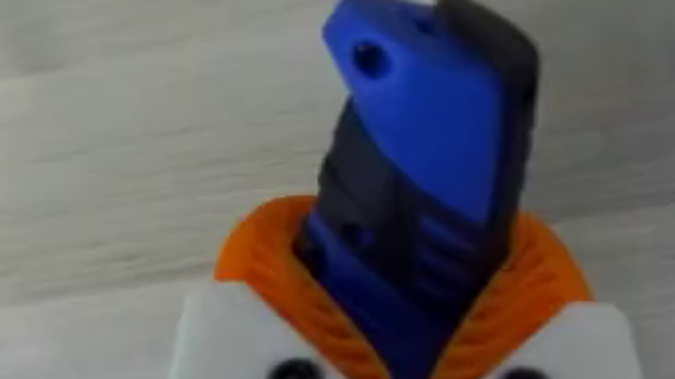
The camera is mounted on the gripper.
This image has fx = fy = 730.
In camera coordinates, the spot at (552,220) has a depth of 261 millimeters.
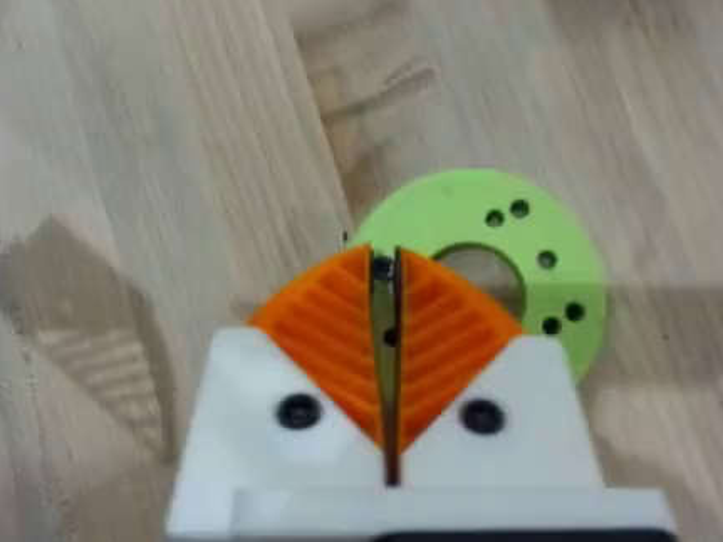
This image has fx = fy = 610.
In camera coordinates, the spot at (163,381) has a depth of 233 millimeters.
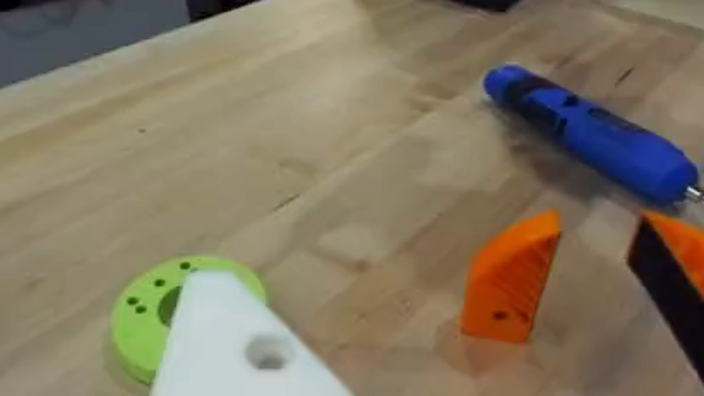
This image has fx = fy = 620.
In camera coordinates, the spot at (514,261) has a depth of 328 millimeters.
